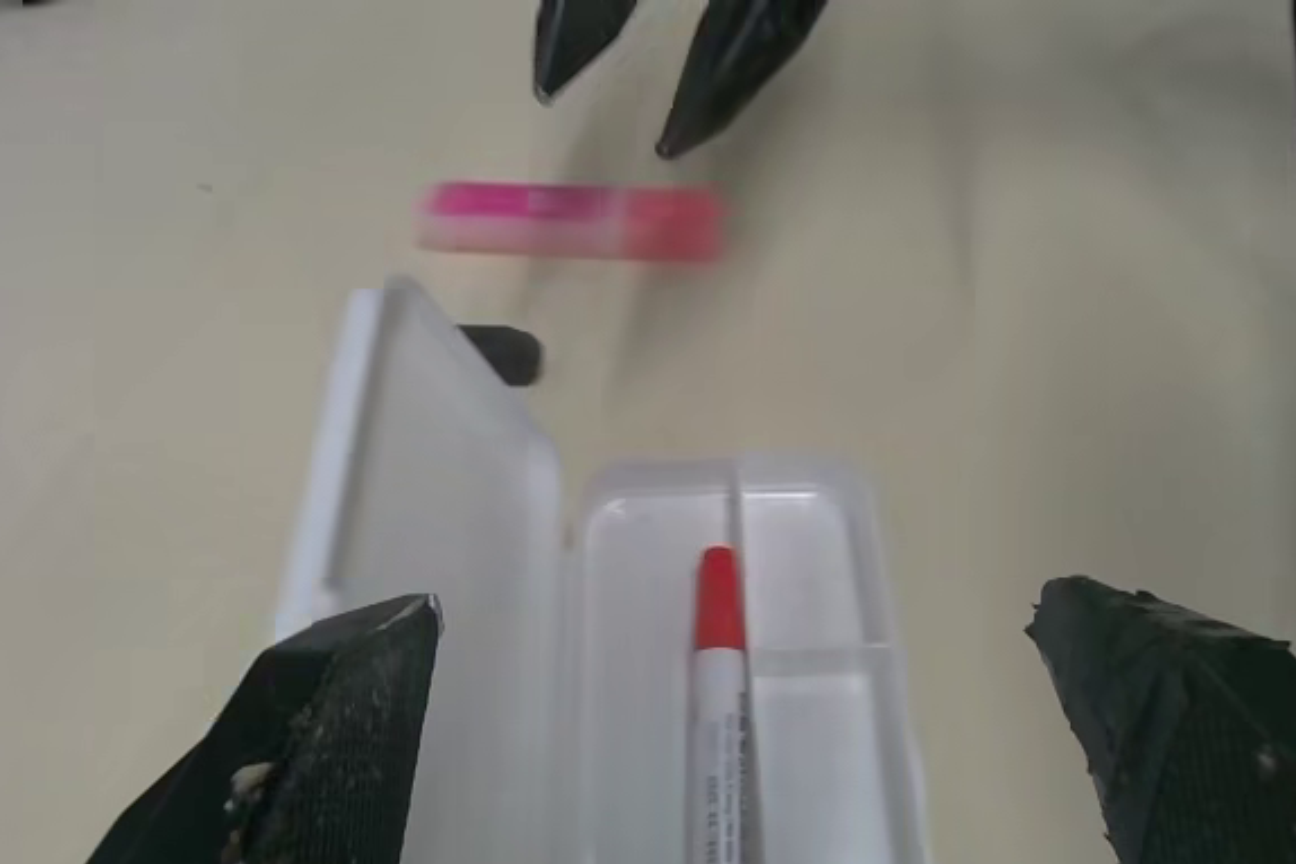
- length the pink highlighter please
(Unit: centimeters) No need to be exact.
- roughly 11 cm
